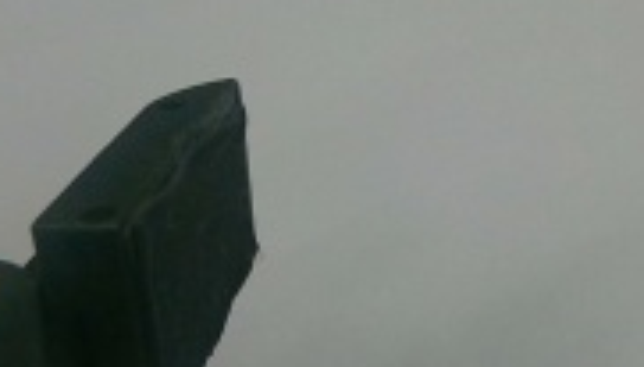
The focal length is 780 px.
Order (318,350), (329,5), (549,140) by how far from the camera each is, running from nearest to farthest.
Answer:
(318,350) < (549,140) < (329,5)

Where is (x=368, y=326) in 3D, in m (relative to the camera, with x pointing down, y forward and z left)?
(0.034, 0.187, -0.012)

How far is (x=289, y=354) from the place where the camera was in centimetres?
18.4

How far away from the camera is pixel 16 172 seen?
226 mm

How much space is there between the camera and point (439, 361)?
0.18 m

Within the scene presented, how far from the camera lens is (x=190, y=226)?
0.292 feet

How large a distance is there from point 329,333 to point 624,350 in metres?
0.07

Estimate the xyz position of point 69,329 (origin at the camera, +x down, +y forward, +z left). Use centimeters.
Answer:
(1.4, 8.2, 2.5)

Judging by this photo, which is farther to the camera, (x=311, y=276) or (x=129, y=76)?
(x=129, y=76)

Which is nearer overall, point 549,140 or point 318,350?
point 318,350

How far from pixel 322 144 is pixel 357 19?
5.9cm

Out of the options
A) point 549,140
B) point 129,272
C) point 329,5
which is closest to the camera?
point 129,272

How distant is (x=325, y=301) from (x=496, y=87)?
0.305ft

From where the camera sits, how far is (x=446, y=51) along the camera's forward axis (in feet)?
0.83

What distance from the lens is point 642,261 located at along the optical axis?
194 mm

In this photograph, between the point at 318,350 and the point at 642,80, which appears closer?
the point at 318,350

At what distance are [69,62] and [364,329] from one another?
0.13 m

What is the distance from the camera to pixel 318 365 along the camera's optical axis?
0.18m

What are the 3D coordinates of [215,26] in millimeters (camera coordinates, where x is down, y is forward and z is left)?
(-52, 264, 34)

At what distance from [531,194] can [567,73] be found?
0.06 m

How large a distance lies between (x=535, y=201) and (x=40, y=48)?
0.535 ft

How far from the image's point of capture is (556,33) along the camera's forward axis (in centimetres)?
25.6

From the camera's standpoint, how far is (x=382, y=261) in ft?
0.65
